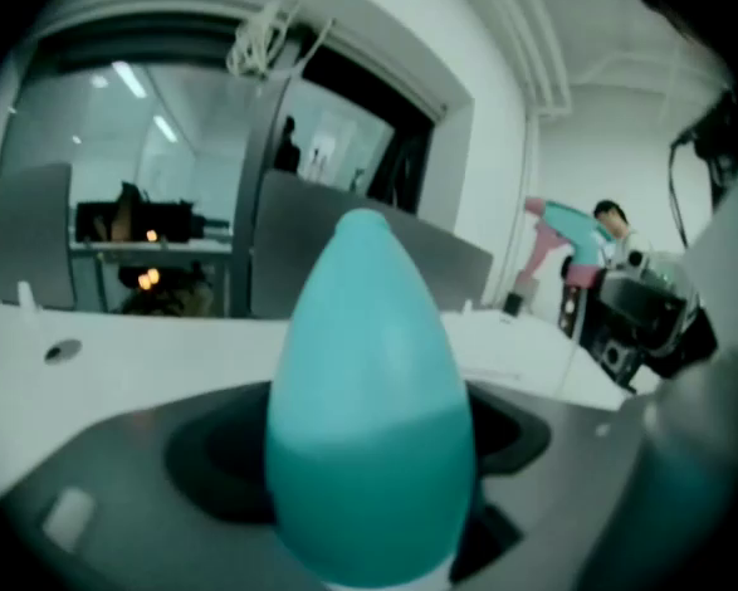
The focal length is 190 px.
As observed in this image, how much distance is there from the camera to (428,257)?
464 mm

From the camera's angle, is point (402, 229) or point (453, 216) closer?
point (402, 229)

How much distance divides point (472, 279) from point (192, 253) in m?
1.387

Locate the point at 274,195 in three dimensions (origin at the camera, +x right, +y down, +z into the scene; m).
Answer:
(-0.142, -0.151, 0.247)

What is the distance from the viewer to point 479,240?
37.91 inches

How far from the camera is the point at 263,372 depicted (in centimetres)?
20.7

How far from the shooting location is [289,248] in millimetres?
289

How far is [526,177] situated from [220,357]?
2.163 m

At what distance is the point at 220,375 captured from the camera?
0.180 m

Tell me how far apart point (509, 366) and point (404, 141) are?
3.893 ft

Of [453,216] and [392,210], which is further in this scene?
[453,216]

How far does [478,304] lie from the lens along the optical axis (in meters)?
0.717

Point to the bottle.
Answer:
(367, 396)

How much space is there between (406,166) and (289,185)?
938mm

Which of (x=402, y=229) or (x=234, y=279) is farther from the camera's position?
(x=234, y=279)

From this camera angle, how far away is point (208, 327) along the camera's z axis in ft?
0.833

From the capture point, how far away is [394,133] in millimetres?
941

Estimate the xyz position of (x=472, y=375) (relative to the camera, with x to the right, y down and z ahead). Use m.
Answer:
(0.177, 0.138, 0.290)
